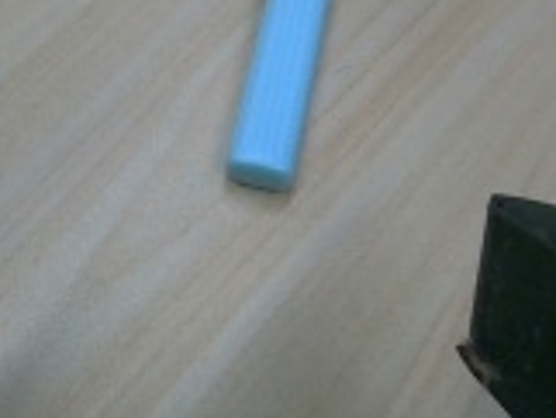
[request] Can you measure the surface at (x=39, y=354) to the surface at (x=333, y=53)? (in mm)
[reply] That's roughly 83mm.
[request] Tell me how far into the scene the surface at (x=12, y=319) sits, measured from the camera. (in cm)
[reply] About 12.0cm from the camera.
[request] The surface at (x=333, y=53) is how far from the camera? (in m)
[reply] Roughly 0.156m from the viewpoint.
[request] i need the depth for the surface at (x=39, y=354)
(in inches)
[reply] Around 4.7in.
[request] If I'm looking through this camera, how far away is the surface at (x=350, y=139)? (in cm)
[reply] That's 14.7cm.
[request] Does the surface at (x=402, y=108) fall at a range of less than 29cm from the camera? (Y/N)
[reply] Y
